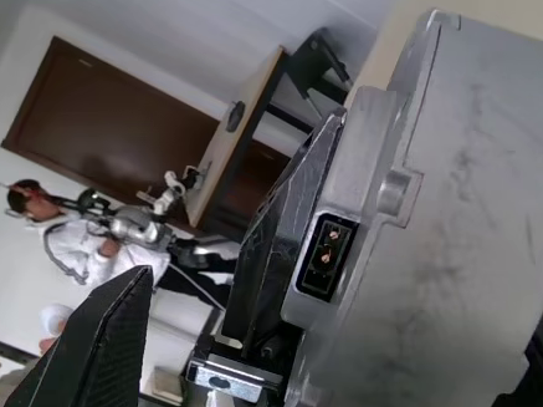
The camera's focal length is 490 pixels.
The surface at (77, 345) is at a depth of 0.076 m.
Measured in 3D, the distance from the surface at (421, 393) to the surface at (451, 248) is 0.023 m.
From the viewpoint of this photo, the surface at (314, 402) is 0.077 m away.
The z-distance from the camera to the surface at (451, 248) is 0.070 m.
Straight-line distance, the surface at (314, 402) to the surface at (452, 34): 0.063 m.
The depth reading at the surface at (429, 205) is 0.070 m.
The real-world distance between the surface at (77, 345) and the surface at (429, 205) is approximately 0.058 m.
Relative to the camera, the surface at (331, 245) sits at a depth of 0.080 m.
